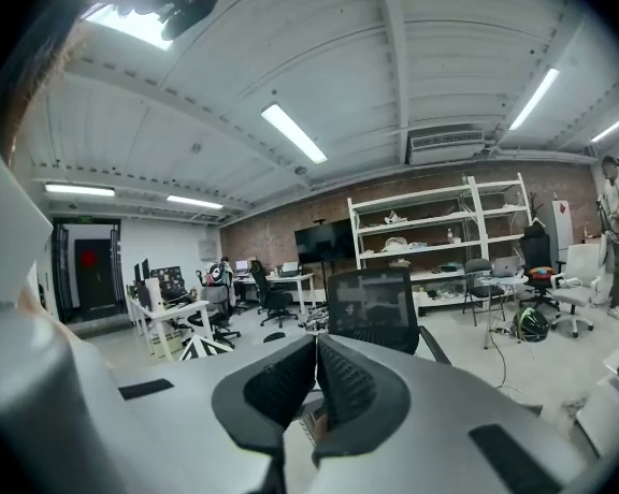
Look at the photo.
(1) Please identify which of pixel (271,229) and pixel (307,317) is nearest the camera.
Solution: Pixel (307,317).
(2) Please identify which of pixel (284,131) and pixel (281,113) is nearest the camera.
Solution: Pixel (281,113).
(3) Please identify which of pixel (438,259) and pixel (370,162) is nearest the camera.
Solution: Pixel (438,259).
(4) Need depth of pixel (317,321) from the camera.
Solution: About 7.9 feet.
(5) What is the distance between pixel (271,229) and pixel (370,162), measured point to point?
Solution: About 9.9 feet.
